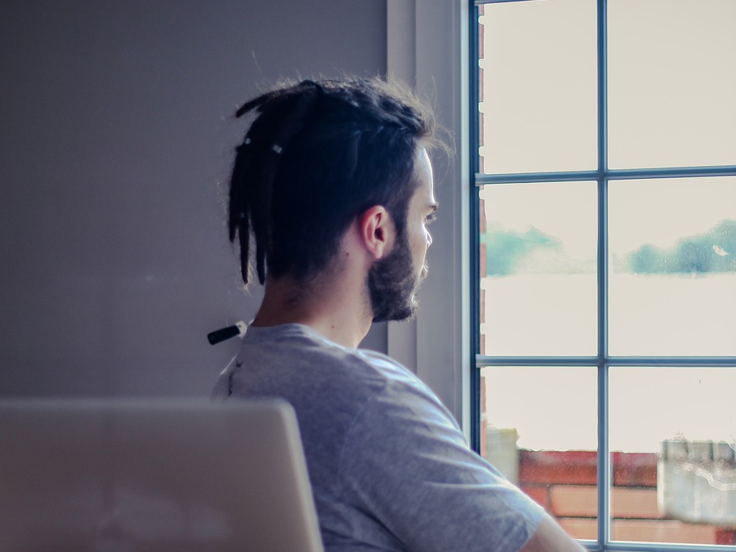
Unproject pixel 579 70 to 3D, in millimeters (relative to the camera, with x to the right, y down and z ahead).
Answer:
(429, -415, 2678)

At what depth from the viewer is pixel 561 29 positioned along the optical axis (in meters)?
2.70

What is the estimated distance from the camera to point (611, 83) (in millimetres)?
2655

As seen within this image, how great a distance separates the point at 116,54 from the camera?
2.85 m

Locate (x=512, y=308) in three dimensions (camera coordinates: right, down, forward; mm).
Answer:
(297, 68, 2677)

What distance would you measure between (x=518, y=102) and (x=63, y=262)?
3.41 feet

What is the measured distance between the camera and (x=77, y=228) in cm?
284

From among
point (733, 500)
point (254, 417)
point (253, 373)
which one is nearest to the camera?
point (254, 417)

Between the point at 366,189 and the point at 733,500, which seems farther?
the point at 733,500

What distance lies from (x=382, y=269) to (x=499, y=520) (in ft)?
1.73

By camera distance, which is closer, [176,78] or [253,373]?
[253,373]

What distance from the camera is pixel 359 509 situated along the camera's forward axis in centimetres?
155

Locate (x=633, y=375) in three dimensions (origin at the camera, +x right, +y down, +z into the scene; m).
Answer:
(0.53, 0.20, 2.60)

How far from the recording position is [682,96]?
2604 millimetres

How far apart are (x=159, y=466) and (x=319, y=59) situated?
5.57 ft

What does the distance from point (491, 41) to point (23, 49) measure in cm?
104

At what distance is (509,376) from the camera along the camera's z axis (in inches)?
105

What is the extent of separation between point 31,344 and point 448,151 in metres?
1.02

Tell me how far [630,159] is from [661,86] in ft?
0.51

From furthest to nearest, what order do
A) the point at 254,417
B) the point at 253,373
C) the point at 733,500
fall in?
the point at 733,500
the point at 253,373
the point at 254,417

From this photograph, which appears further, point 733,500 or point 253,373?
point 733,500

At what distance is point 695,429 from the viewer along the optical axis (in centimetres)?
256

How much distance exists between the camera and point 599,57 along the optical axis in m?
2.66
